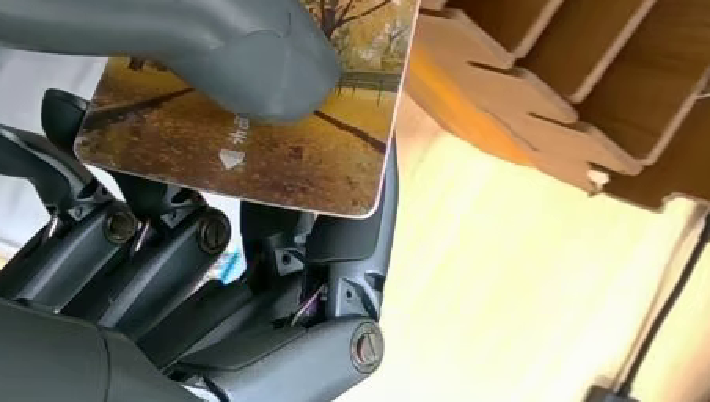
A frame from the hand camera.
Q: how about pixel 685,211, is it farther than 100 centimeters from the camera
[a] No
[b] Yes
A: [a] No
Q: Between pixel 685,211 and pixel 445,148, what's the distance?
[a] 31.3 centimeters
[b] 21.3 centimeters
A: [b] 21.3 centimeters
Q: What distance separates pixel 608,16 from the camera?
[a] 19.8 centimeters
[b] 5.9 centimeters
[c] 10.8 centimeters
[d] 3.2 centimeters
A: [a] 19.8 centimeters
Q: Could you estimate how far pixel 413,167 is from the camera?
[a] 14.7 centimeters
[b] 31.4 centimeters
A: [b] 31.4 centimeters
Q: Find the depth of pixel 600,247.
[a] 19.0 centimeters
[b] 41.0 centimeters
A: [b] 41.0 centimeters
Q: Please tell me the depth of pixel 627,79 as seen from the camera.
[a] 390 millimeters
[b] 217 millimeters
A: [b] 217 millimeters
